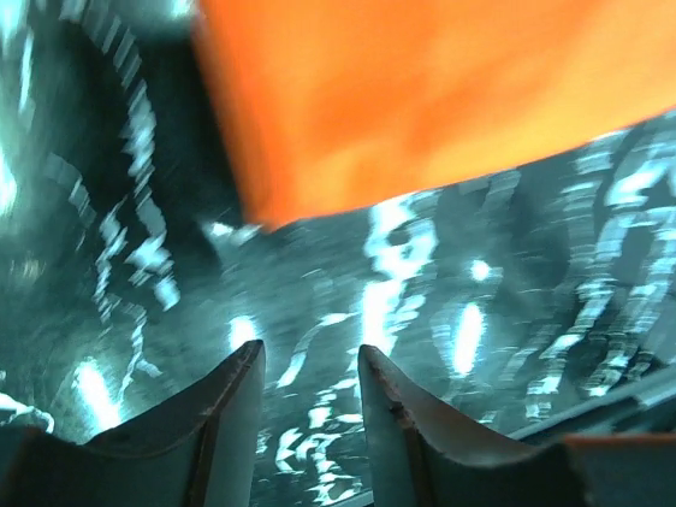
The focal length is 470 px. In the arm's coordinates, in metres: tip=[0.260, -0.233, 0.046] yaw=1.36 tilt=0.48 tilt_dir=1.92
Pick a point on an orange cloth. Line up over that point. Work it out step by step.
Orange cloth: at (354, 102)
Where the gripper would land: (274, 295)
Offset right in the picture: about 0.015 m
Offset up in the picture: about 0.073 m
Picture right, in the arm's axes = (cos(yaw), sin(yaw)) = (cos(1.36), sin(1.36)) = (0.209, 0.978)
Picture up, in the arm's axes = (-sin(yaw), cos(yaw)) = (-0.978, 0.209)
Move = offset right * picture right + offset up * picture up = 0.015 * (0.209, 0.978) + 0.073 * (-0.978, 0.209) = (-0.068, 0.030) m
Goal = tip + move = (0.260, -0.233) + (-0.068, 0.030) = (0.192, -0.203) m
Length of the move = sqrt((-0.068)^2 + 0.030^2) = 0.074 m
Lined up before moving (within 0.02 m)? 0.074 >= 0.02, so no
